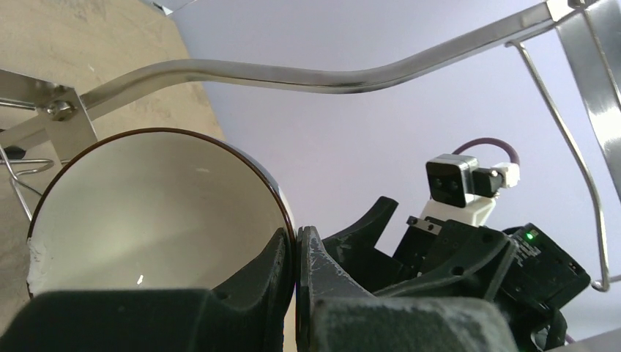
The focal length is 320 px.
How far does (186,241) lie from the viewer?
15.6cm

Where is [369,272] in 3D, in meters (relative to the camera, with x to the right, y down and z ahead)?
(0.050, 0.086, 0.290)

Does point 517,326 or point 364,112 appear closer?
point 517,326

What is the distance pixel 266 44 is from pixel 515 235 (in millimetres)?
535

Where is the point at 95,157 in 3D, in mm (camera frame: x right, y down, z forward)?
(-95, -9, 135)

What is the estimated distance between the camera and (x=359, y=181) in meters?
0.645

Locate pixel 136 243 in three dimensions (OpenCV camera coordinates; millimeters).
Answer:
(-87, 31, 152)

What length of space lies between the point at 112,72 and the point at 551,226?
2.607 feet

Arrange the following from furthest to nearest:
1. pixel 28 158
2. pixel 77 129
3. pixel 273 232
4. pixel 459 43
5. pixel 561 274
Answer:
1. pixel 561 274
2. pixel 28 158
3. pixel 77 129
4. pixel 459 43
5. pixel 273 232

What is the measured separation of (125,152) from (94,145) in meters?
0.012

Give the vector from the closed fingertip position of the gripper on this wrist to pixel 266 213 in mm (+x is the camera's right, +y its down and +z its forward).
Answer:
(-14, -10, -7)

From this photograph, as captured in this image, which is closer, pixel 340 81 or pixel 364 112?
pixel 340 81

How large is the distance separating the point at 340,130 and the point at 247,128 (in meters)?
0.188

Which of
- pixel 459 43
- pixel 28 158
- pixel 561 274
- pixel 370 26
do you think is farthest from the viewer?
pixel 370 26

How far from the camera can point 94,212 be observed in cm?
14.2

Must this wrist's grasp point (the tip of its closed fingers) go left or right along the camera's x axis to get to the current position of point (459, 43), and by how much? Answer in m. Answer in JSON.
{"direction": "right", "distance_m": 0.086}

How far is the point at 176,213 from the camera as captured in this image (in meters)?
0.153

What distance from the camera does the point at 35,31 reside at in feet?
0.907

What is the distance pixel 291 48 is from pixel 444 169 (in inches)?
17.66

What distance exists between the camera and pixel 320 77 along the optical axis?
17.7cm

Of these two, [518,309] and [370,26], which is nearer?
[518,309]

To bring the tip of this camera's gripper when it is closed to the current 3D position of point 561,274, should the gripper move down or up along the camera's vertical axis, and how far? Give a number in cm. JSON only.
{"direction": "down", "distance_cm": 5.6}

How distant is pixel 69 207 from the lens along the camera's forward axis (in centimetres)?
13.6

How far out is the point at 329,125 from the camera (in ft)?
2.069

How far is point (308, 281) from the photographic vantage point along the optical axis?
0.271 feet

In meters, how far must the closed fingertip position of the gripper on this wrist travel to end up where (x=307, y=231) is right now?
0.011

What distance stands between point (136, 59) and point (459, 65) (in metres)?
0.546
